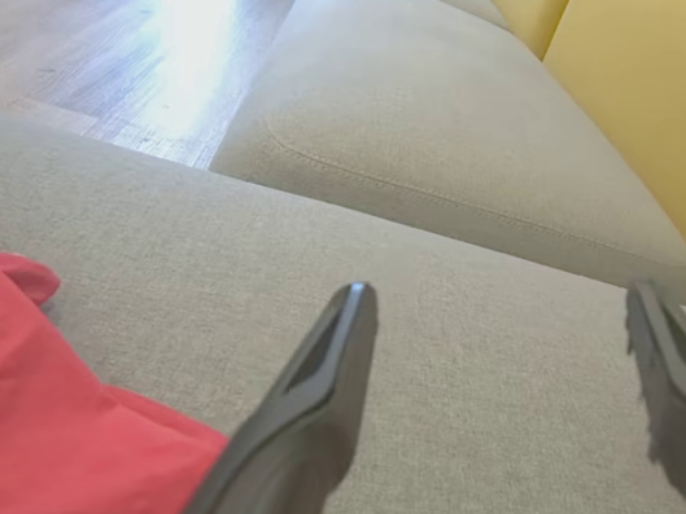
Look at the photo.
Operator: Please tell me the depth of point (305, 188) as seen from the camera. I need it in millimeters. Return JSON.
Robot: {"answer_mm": 623}
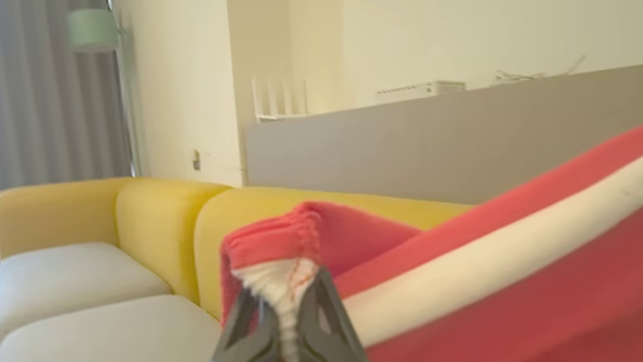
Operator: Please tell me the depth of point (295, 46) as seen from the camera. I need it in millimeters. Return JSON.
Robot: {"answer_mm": 1979}
